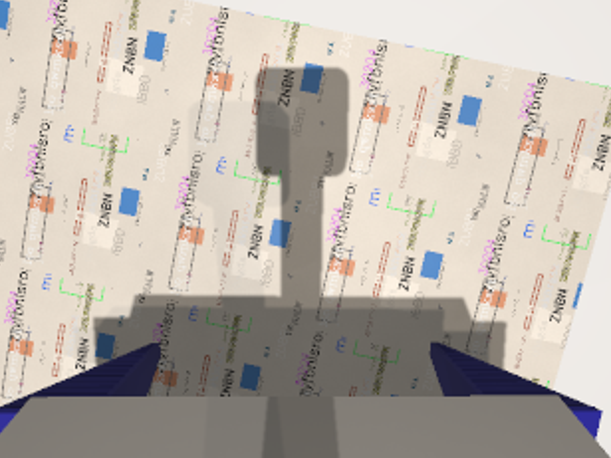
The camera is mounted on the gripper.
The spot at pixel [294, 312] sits 16.4cm from the camera.
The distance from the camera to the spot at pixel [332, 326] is 16.5cm.
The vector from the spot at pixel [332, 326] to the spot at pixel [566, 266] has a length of 9.2cm.
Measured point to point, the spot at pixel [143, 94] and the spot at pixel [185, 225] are 5.2cm apart.
